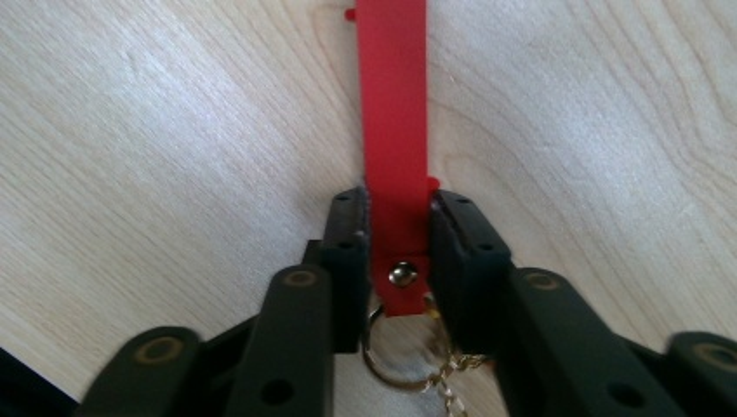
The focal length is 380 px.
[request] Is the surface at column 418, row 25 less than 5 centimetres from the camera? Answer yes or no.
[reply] No
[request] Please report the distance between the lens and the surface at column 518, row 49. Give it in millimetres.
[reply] 97 millimetres
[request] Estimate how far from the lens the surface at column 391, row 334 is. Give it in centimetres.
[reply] 11.9 centimetres
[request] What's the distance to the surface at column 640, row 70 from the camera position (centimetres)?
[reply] 9.9 centimetres
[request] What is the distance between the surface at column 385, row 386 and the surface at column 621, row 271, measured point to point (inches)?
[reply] 3.2 inches
